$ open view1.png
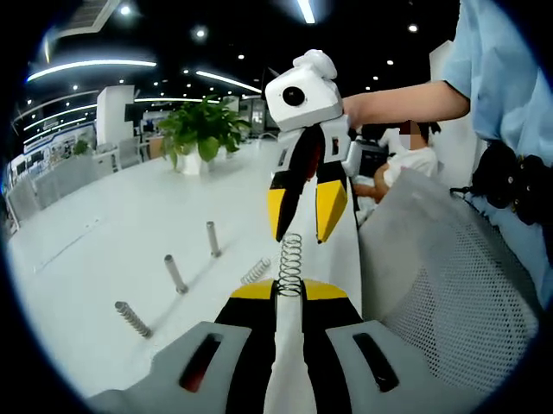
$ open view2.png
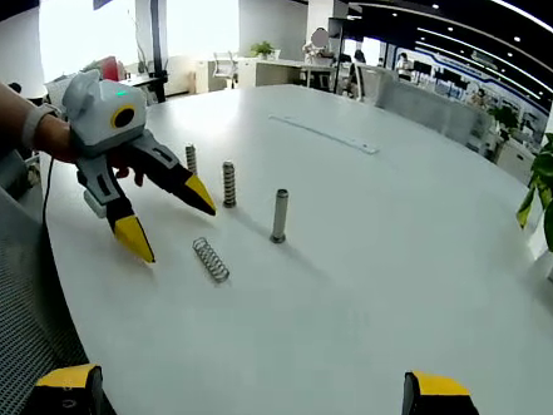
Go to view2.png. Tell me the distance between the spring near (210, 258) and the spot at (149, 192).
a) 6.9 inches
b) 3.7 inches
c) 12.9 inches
a)

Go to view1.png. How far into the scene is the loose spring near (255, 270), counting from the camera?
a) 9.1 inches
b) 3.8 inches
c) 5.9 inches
a)

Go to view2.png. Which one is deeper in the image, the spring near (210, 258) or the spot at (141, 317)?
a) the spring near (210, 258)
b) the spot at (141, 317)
a)

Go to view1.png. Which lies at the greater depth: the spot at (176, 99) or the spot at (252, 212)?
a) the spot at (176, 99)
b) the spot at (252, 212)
a)

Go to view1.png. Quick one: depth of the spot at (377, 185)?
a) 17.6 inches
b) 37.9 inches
b)

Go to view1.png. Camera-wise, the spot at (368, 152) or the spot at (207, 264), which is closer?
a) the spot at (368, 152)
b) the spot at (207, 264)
b)

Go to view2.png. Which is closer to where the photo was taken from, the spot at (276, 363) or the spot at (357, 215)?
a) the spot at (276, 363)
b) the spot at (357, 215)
a)

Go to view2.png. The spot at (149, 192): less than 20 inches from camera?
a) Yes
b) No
a)

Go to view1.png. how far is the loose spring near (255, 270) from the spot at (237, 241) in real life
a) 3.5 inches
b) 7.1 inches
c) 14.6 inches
a)

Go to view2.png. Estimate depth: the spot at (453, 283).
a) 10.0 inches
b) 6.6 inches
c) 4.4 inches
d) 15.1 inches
a)

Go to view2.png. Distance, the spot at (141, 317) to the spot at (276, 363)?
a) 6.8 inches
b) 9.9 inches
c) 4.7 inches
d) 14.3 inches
c)

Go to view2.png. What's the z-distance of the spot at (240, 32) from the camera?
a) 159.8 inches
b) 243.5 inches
a)

